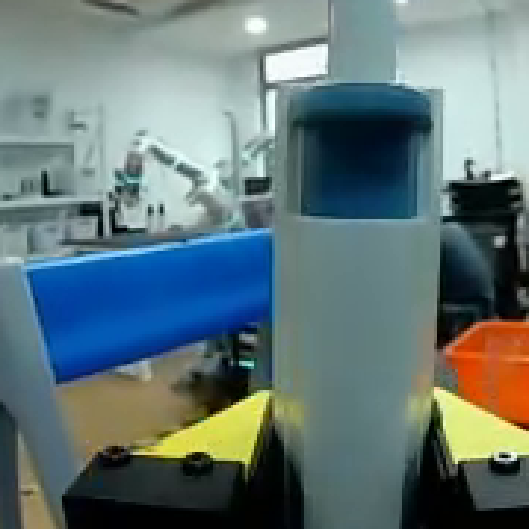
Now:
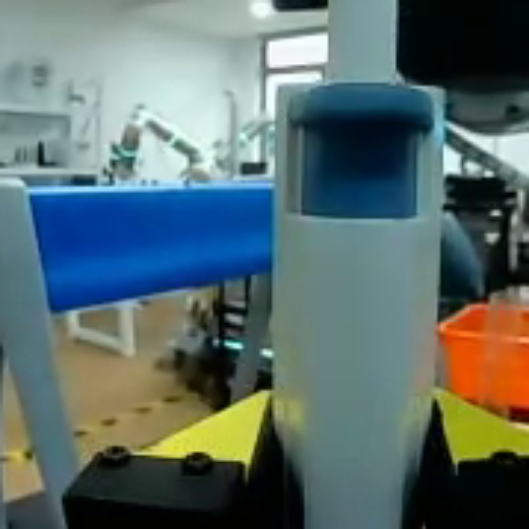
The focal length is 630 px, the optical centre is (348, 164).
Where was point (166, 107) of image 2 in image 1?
[168, 131]
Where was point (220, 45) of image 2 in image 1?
[218, 65]
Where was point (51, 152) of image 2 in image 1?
[56, 180]
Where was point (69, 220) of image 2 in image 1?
[67, 286]
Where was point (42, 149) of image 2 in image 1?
[47, 178]
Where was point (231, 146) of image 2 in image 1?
[235, 165]
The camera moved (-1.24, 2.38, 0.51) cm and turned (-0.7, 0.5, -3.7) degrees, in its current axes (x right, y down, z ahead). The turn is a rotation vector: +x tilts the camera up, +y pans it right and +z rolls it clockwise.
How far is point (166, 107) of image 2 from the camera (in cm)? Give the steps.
Match in image 1: (168, 131)
Lens distortion: too large to triangulate
Depth by eye: about 581.7 cm
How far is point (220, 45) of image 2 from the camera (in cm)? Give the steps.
Match in image 1: (218, 65)
Lens distortion: small
With the camera's turn undone = (218, 65) rotated by (0.7, -0.5, 3.7) degrees = (219, 49)
Disparity in y = 49 - 45 = 4 px, too small to triangulate
Depth by eye: about 643.8 cm
